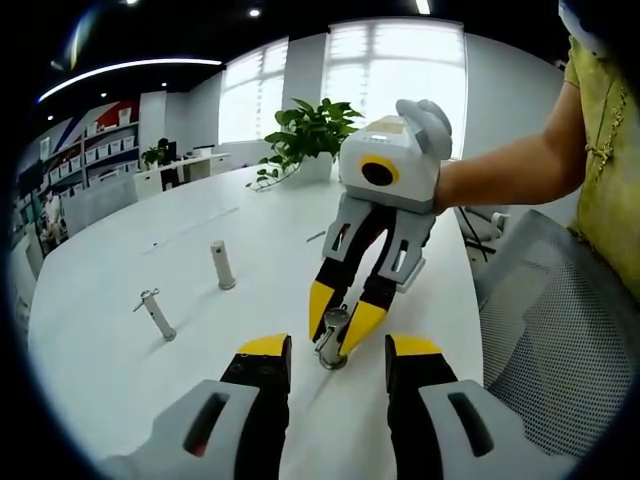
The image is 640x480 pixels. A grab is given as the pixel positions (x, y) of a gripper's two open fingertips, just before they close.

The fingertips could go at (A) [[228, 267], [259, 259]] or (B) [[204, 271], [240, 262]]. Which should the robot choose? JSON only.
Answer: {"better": "B", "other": "finger_hits_object"}

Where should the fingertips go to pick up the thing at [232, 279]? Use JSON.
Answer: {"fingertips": [[207, 268], [236, 260]]}

